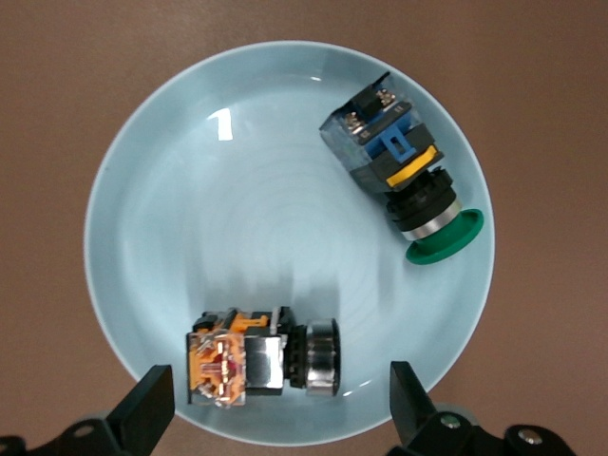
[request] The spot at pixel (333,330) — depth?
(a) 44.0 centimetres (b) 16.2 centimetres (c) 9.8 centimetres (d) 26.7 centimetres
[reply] (b)
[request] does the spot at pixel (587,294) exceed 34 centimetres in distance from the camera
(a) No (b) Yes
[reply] (a)
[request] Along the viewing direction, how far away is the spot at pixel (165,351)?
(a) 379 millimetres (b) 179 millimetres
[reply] (b)
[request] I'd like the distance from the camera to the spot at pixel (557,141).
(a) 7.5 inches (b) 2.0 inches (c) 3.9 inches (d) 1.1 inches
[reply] (a)
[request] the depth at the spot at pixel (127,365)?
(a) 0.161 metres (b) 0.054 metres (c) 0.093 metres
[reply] (a)
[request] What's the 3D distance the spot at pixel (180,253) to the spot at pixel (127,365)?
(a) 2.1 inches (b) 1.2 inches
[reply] (a)
